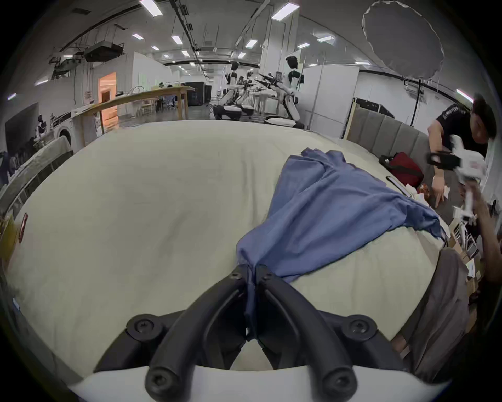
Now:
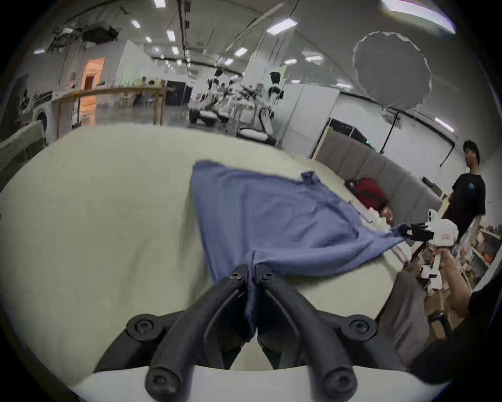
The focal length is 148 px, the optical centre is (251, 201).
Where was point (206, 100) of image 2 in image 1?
[227, 95]
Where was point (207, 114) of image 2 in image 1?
[231, 109]
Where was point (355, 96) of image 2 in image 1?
[375, 73]
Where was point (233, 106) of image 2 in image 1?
[255, 98]
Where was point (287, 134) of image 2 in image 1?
[315, 119]
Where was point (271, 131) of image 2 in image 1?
[297, 117]
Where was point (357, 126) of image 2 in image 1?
[383, 104]
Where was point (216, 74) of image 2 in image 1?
[233, 69]
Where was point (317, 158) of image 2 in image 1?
[348, 138]
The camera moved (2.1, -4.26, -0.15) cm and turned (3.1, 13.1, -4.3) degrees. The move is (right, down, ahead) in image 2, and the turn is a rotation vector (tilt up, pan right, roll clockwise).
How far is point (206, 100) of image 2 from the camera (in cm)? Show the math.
Match in image 1: (227, 95)
Lens distortion: too large to triangulate
Estimated depth ≈ 294.2 cm
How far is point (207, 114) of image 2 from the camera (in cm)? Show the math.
Match in image 1: (231, 109)
Lens distortion: too large to triangulate
Estimated depth ≈ 306.4 cm
